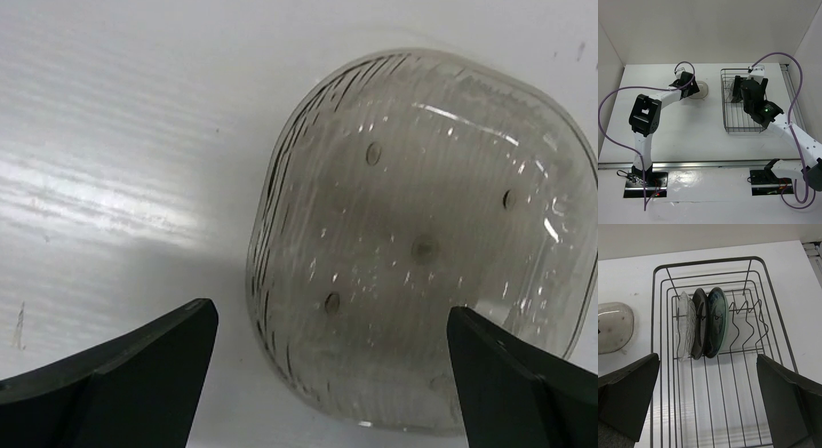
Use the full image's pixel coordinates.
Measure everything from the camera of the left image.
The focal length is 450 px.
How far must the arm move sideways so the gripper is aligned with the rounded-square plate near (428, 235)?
Close to 40 mm right.
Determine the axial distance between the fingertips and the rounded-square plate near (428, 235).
48 mm along the approach axis.
